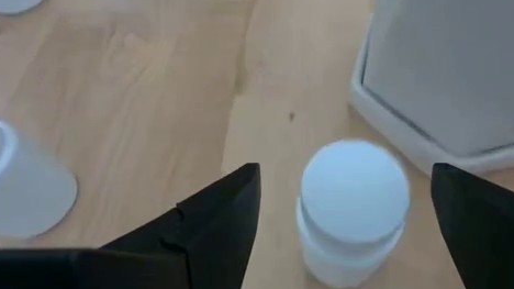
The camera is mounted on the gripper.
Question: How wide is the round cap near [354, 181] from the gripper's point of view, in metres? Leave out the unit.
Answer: 0.035

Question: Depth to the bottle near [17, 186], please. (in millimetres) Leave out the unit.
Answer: 148

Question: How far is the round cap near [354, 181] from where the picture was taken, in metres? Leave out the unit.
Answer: 0.116

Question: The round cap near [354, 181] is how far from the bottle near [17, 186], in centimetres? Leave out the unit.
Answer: 14.1

